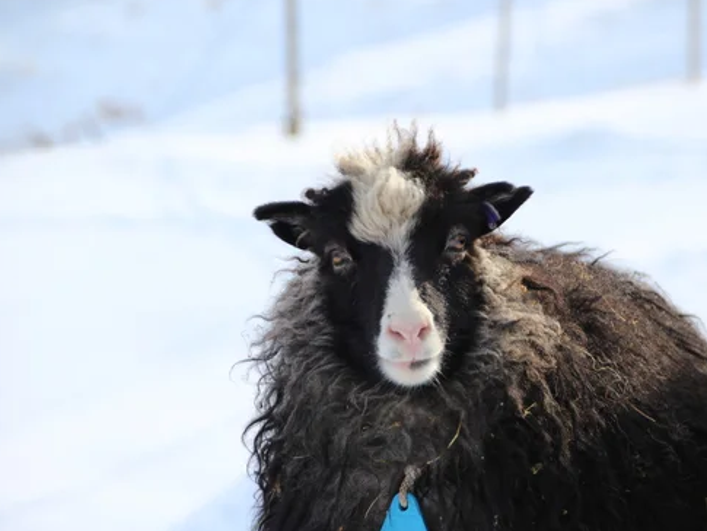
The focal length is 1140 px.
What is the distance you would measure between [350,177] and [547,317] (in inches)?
41.3

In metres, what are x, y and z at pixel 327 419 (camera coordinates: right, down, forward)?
(-0.11, 0.66, 4.90)

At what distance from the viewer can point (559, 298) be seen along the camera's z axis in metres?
5.12

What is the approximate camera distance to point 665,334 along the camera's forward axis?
556cm

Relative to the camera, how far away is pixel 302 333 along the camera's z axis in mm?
5054

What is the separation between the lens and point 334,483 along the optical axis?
4846 millimetres

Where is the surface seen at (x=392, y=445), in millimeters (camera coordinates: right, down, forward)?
(165, 756, 4791)

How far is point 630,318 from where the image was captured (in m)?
5.38

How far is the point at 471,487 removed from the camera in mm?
4701

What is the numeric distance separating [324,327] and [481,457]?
2.87ft

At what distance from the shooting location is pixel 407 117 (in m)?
29.4

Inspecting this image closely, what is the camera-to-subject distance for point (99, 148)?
60.4ft

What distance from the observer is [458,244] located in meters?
4.81

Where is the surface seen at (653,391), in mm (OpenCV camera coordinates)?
(1345, 565, 5080)

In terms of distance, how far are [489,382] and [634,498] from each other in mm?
778

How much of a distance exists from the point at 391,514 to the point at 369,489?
15 cm

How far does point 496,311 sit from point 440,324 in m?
0.36

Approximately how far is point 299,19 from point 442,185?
126 ft
